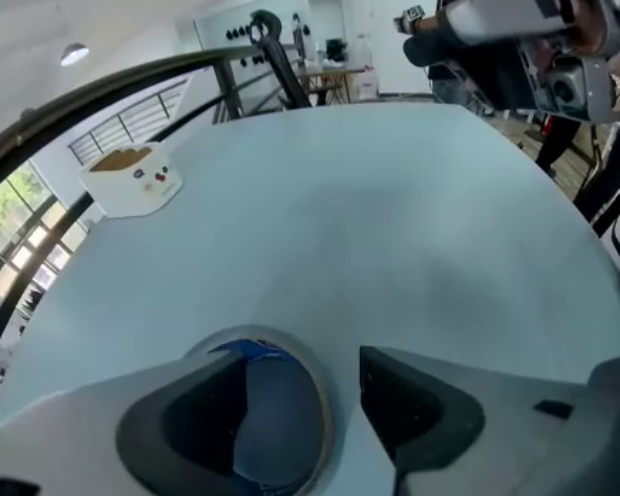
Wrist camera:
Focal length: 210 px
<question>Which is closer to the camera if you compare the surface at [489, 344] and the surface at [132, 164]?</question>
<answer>the surface at [489, 344]</answer>
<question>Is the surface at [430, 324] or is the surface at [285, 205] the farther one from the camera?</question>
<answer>the surface at [285, 205]</answer>
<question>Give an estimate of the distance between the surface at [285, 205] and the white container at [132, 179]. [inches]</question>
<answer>9.4 inches</answer>
